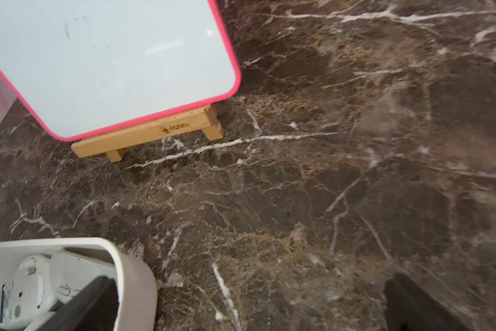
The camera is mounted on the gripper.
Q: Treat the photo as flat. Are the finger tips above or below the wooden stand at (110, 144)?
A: Below.
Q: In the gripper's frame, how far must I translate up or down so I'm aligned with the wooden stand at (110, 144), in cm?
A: down by 7.3
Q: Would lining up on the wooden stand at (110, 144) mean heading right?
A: No.
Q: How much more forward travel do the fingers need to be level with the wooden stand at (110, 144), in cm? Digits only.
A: 23.1
